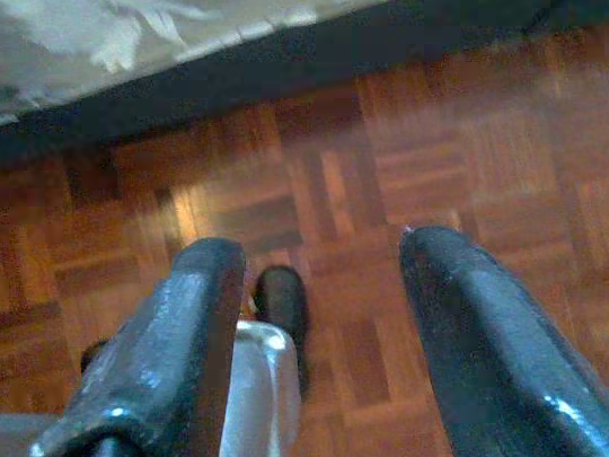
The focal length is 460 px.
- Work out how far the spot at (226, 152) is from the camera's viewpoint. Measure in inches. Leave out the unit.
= 27.9
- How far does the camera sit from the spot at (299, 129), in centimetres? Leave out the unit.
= 70.1
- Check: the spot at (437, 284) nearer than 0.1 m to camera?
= Yes.
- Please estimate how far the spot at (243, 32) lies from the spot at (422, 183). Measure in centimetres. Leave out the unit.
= 36.6
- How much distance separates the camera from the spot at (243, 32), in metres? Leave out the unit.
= 0.456
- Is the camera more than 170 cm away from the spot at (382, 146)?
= No.
